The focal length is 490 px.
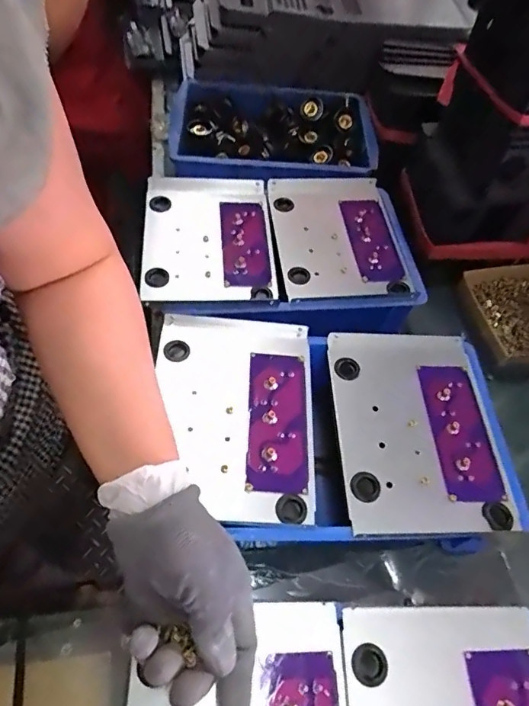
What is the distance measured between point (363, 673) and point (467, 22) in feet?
2.876

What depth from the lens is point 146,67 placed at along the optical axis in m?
0.923

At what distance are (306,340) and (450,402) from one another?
0.153 metres

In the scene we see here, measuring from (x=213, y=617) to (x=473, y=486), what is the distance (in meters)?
0.255

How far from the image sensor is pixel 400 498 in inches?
16.52

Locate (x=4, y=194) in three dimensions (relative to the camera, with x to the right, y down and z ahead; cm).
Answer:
(-13.7, -8.3, 25.8)

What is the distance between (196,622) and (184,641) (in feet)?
0.104

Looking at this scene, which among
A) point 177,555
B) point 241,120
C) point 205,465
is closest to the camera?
point 177,555

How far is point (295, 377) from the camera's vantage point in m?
0.474

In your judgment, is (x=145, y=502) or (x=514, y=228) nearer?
(x=145, y=502)

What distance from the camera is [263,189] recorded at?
62.9 cm

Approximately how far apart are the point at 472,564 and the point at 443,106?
0.518 meters

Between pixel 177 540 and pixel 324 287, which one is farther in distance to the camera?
pixel 324 287

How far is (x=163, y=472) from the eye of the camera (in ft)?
1.052

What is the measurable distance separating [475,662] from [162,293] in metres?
0.425

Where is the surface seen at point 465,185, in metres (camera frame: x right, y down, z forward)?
(0.225, -0.187, 0.548)

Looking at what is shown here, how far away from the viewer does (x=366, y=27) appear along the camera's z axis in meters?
0.700

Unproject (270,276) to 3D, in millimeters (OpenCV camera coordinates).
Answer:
(7, -86, 548)

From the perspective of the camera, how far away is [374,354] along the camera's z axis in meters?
0.499

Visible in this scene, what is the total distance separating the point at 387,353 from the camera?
1.635 feet

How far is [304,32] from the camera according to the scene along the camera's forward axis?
2.363 feet

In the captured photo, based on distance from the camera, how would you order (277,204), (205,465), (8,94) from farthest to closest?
1. (277,204)
2. (205,465)
3. (8,94)

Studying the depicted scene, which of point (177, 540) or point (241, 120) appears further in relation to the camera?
point (241, 120)
